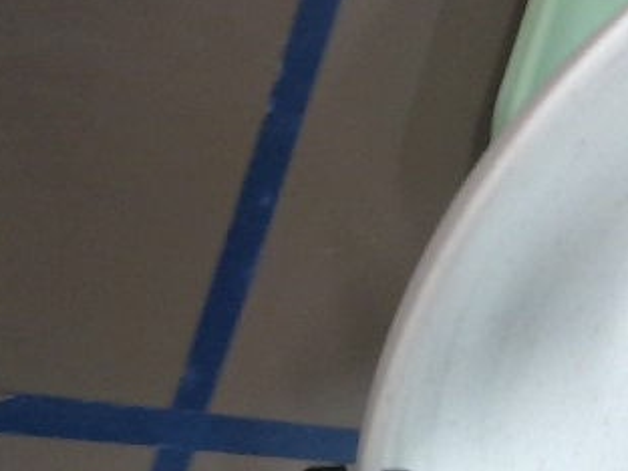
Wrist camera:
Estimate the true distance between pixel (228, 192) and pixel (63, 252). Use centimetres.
3.9 centimetres.

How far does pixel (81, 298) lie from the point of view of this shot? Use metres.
0.203 metres.

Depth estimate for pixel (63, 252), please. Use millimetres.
198 millimetres.

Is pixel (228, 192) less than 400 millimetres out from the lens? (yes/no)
Yes.

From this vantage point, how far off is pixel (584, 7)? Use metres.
0.246 metres.

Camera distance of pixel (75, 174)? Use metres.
0.196 metres.

